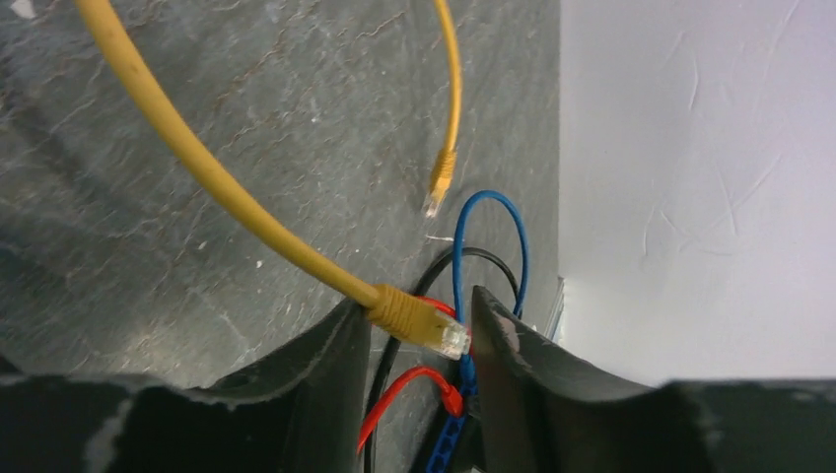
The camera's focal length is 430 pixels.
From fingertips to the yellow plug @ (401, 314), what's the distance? 22 mm
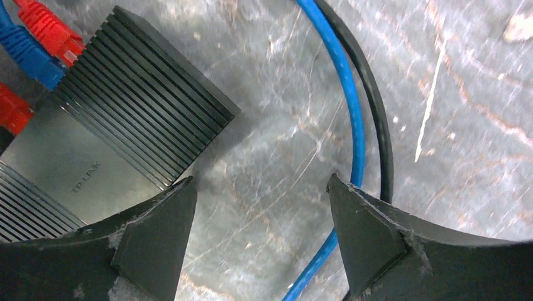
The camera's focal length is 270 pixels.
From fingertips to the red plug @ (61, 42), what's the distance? 114 mm
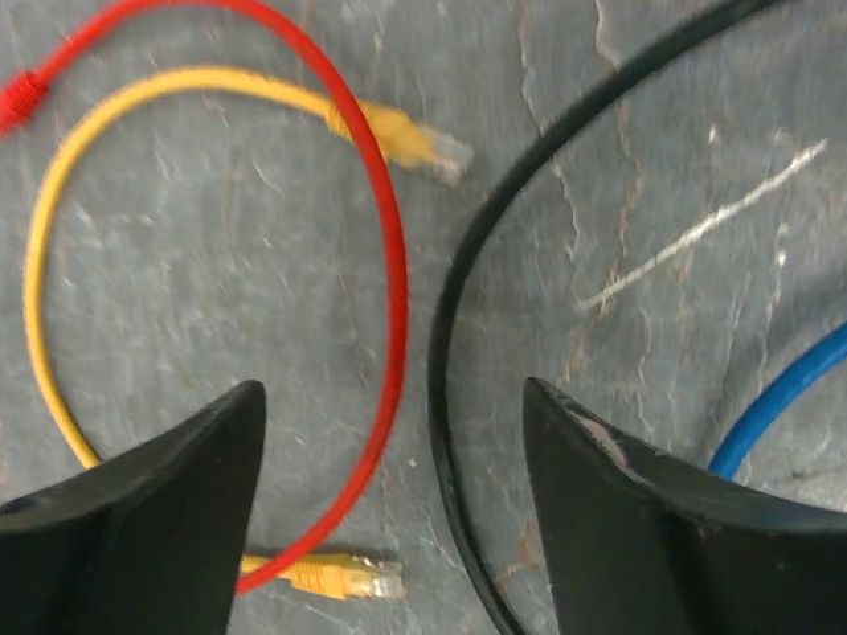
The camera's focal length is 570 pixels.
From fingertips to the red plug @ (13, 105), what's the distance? 219 mm
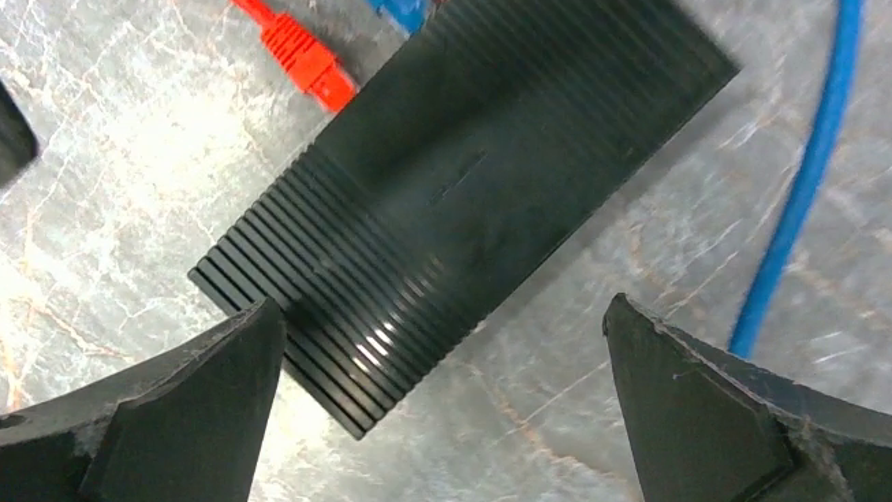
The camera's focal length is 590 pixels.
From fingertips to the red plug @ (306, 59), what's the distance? 78 mm
